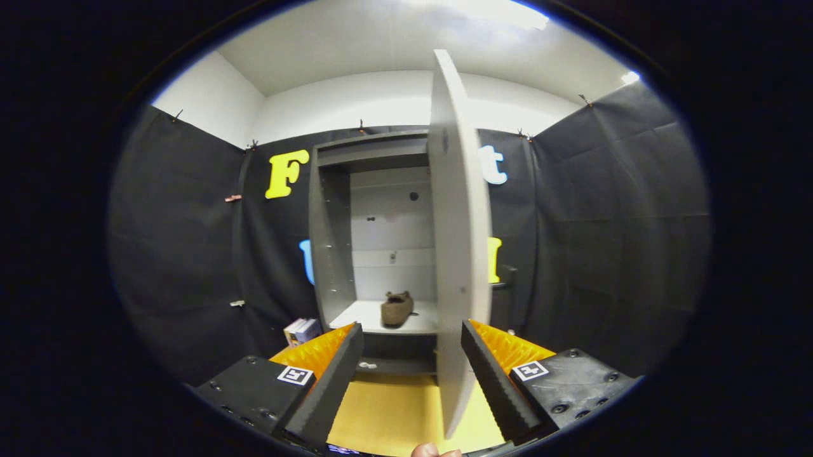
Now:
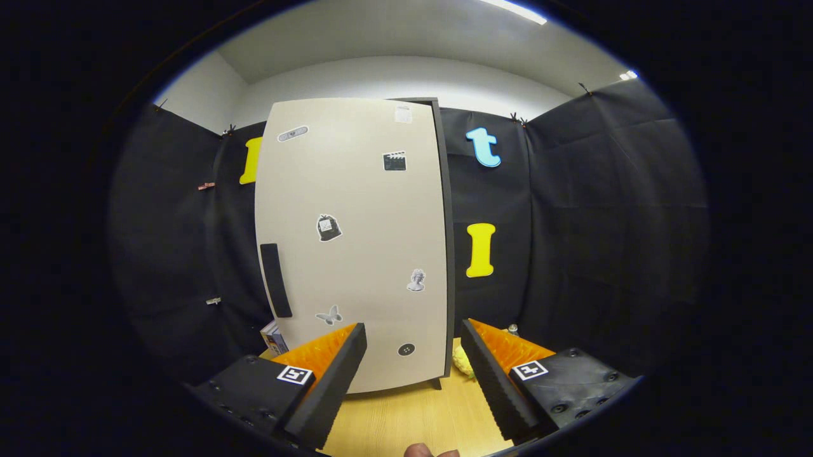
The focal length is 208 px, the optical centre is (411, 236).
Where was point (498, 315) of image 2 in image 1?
[503, 322]
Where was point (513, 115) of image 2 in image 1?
[519, 131]
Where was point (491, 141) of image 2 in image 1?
[498, 158]
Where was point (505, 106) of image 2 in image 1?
[511, 121]
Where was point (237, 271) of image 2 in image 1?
[264, 277]
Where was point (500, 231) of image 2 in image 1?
[506, 244]
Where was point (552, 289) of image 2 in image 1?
[555, 298]
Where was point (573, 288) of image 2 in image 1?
[573, 298]
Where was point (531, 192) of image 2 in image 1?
[537, 206]
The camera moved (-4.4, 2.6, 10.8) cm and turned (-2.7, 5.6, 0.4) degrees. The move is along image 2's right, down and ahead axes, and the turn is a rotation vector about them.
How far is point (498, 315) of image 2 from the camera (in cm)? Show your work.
Match in image 1: (503, 322)
Lens distortion: too large to triangulate
Depth ≈ 101.0 cm
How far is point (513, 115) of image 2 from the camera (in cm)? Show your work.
Match in image 1: (519, 131)
Lens distortion: too large to triangulate
Depth ≈ 102.0 cm
